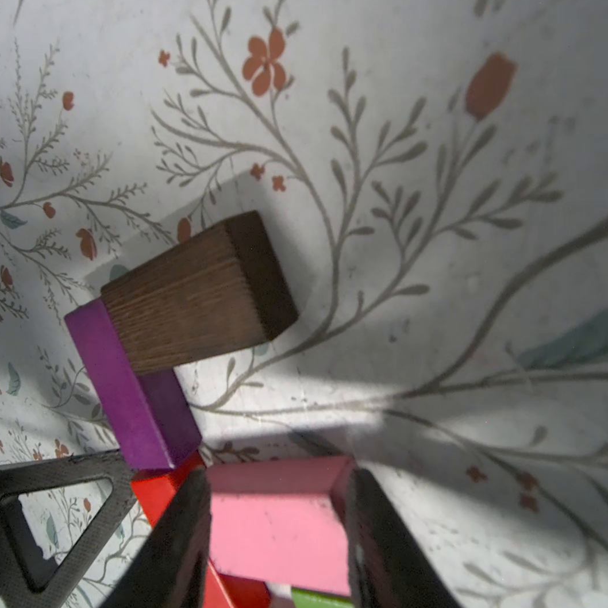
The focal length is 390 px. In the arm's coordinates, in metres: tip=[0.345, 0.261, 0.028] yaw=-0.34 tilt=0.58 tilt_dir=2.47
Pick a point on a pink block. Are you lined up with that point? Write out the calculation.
Pink block: pixel (279, 502)
Going straight down, the gripper lands at: (296, 476)
Error right in the picture ≈ -0.003 m
Error up in the picture ≈ -0.006 m
Picture right, in the arm's axes = (cos(yaw), sin(yaw)) = (cos(-0.34), sin(-0.34)) = (0.943, -0.333)
Picture up, in the arm's axes = (-sin(yaw), cos(yaw)) = (0.333, 0.943)
Move = error right · picture right + error up · picture up = -0.003 · (0.943, -0.333) + (-0.006) · (0.333, 0.943) = (-0.005, -0.005) m
Target = tip + move = (0.345, 0.261) + (-0.005, -0.005) = (0.340, 0.256) m
Distance to move = √((-0.005)² + (-0.005)²) = 0.007 m
Lined up (within 0.02 m)? 0.007 < 0.02, so yes
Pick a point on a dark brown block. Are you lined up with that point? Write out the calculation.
Dark brown block: pixel (206, 301)
Going straight down, the gripper lands at: (296, 476)
Error right in the picture ≈ -0.022 m
Error up in the picture ≈ 0.042 m
Picture right, in the arm's axes = (cos(yaw), sin(yaw)) = (cos(-0.34), sin(-0.34)) = (0.943, -0.333)
Picture up, in the arm's axes = (-sin(yaw), cos(yaw)) = (0.333, 0.943)
Move = error right · picture right + error up · picture up = -0.022 · (0.943, -0.333) + 0.042 · (0.333, 0.943) = (-0.007, 0.047) m
Target = tip + move = (0.345, 0.261) + (-0.007, 0.047) = (0.338, 0.308) m
Distance to move = √((-0.007)² + 0.047²) = 0.048 m
Lined up (within 0.02 m)? 0.048 ≥ 0.02, so no
